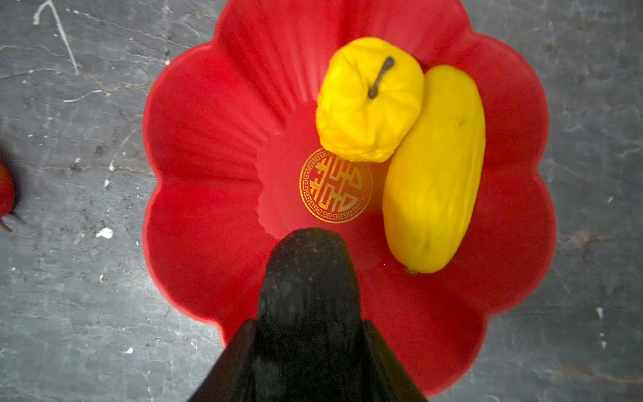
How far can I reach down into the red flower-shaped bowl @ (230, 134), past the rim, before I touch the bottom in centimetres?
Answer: 4.7 cm
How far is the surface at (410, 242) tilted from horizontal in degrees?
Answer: 42°
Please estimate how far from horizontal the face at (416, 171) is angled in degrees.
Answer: 23°
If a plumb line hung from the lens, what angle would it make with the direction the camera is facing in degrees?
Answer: 3°
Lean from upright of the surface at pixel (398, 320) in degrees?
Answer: 44°
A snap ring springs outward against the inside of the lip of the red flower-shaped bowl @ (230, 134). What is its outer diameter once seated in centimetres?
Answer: 23.2 cm
